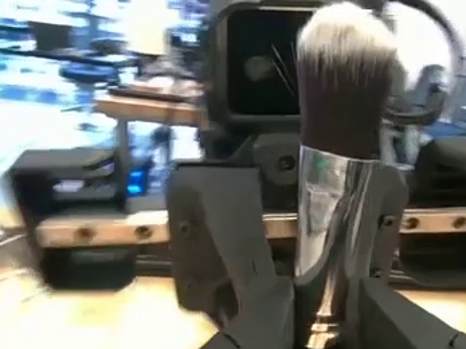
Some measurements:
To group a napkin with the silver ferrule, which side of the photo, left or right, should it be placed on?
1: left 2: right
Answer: 2
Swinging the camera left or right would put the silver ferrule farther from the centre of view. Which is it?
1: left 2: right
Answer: 1
